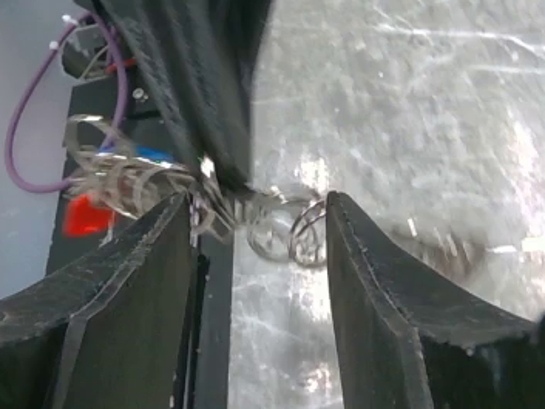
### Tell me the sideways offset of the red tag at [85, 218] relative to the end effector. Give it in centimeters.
Left: 15.0 centimetres

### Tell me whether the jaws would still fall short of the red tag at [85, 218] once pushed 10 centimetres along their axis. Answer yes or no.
Yes

